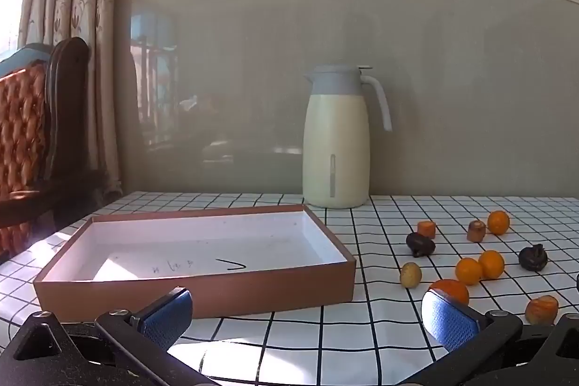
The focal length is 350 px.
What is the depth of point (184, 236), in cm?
49.2
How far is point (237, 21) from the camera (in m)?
0.713
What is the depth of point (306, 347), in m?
0.279
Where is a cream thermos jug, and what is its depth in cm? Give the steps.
Pixel: (336, 138)
Edge pixels: (340, 208), (352, 66)
Span in the image = √((352 - 340)² + (208 - 66)²) = 143 px
Real span ≈ 26.9 cm
Depth = focal length · real span / span in the image = 350 · 26.9 / 143 = 65.8 cm
